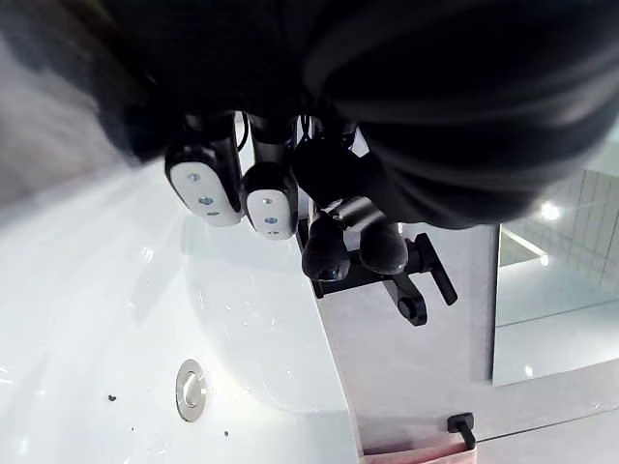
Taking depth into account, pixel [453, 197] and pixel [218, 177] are 0.066m apart.
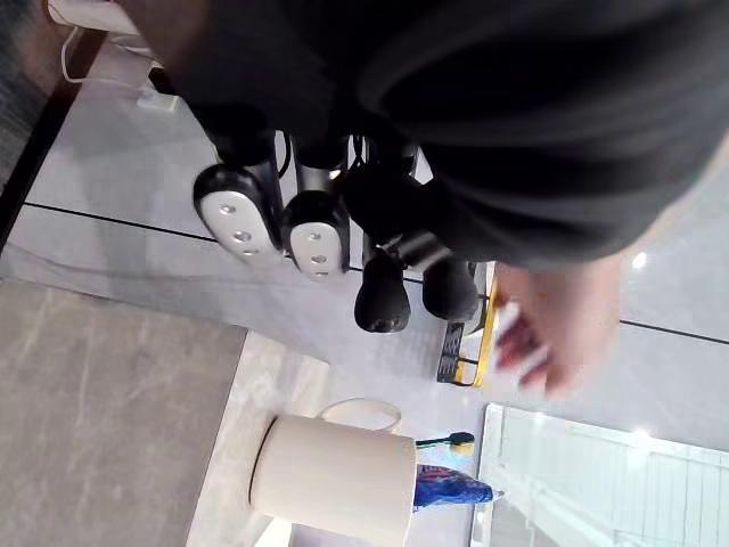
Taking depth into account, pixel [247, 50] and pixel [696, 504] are 0.968m apart.
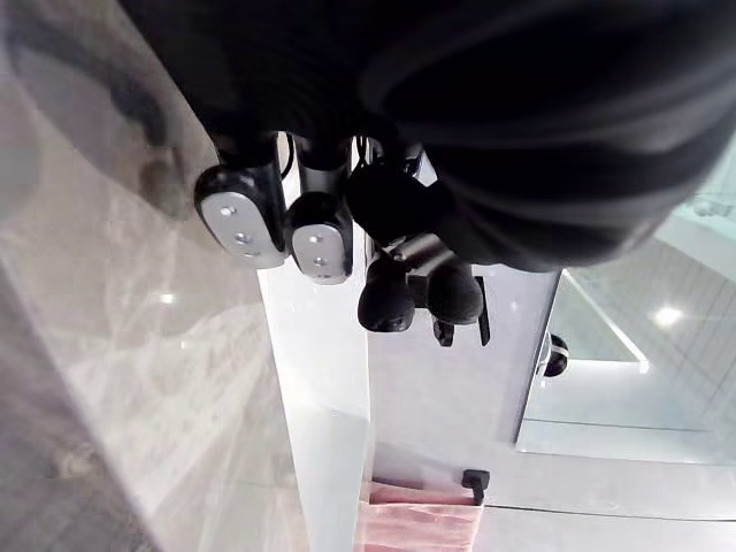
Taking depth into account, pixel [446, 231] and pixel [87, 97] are 0.080m apart.
